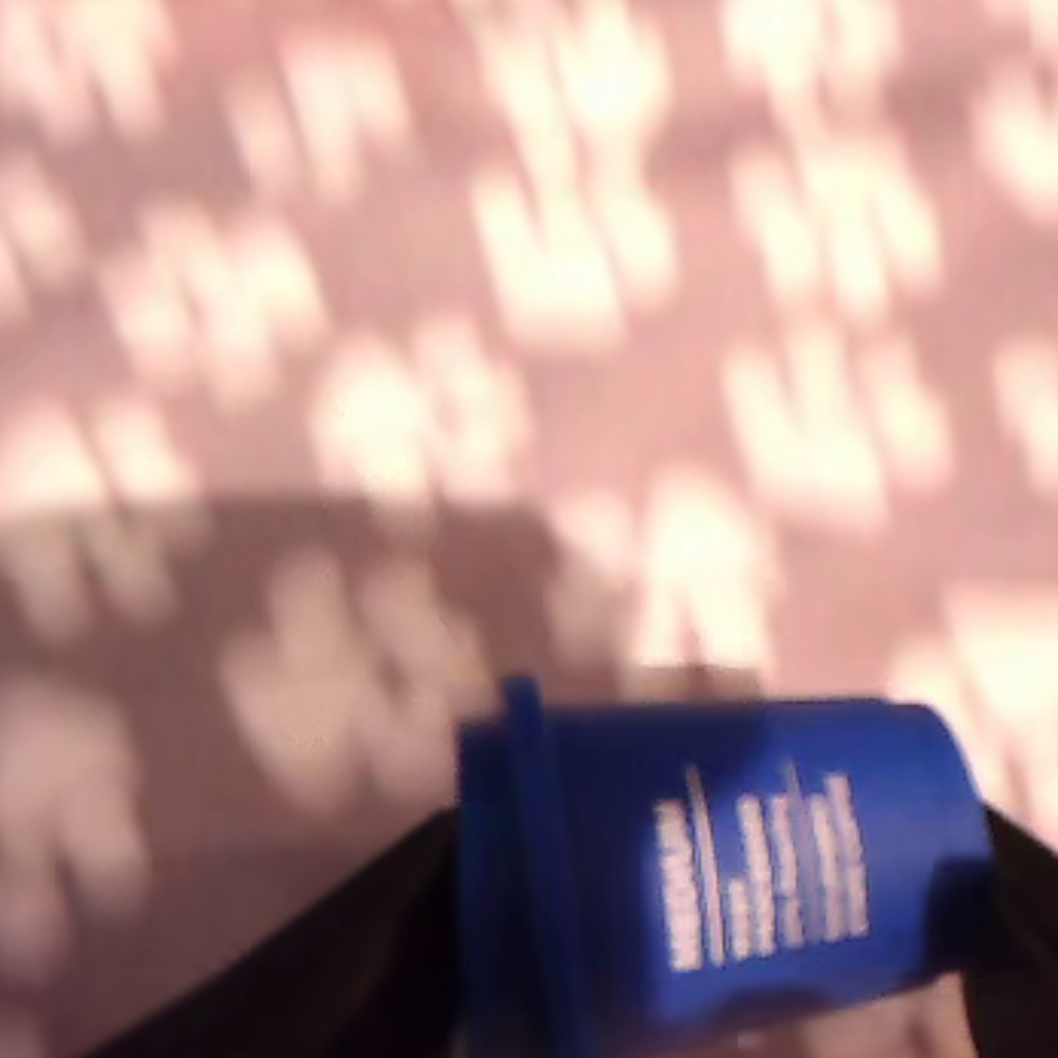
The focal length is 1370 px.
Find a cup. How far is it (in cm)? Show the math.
Location: (684, 873)
Edge pixels: (458, 896), (989, 896)
Size in the image = 989 − 458 = 531 px
Real size ≈ 4.3 cm
Distance = focal length × real size / size in the image = 1370 × 4.3 / 531 = 11.1 cm
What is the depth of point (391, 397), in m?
0.206
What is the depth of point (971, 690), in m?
0.177
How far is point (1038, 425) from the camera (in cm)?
20.0
